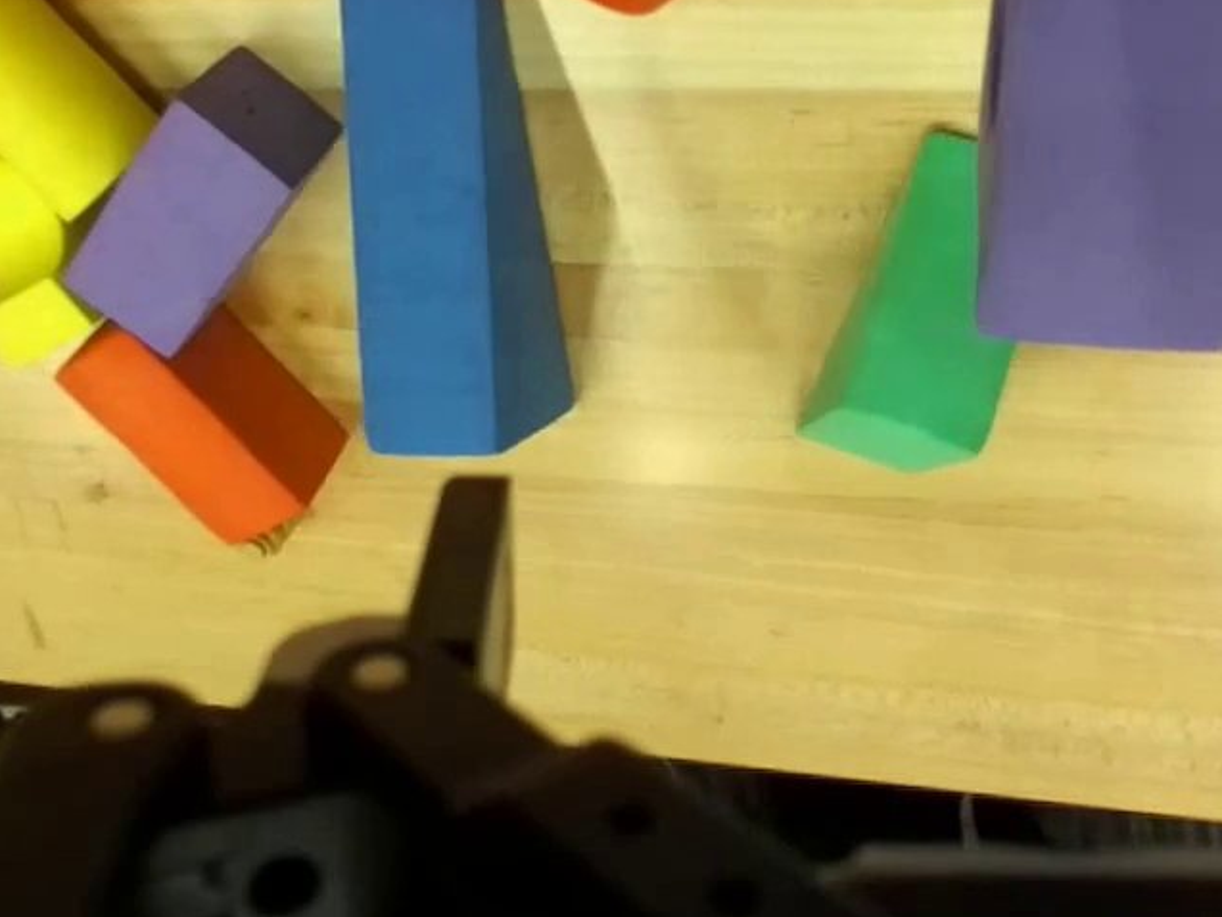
### Suppose the green triangular block at column 910, row 386 gets carried past the blue block at column 465, row 367 to its far side. Would it go left or right across the image?
left

### The arm sets a ruler down so it separates the blue block at column 465, row 367 from the green triangular block at column 910, row 386. Which side of the ruler is the green triangular block at column 910, row 386 on in the image, right or left?
right

### For the purple block at column 227, row 160 to come early in a sideways sweep across the picture, which side should the sweep start on, left or right?
left

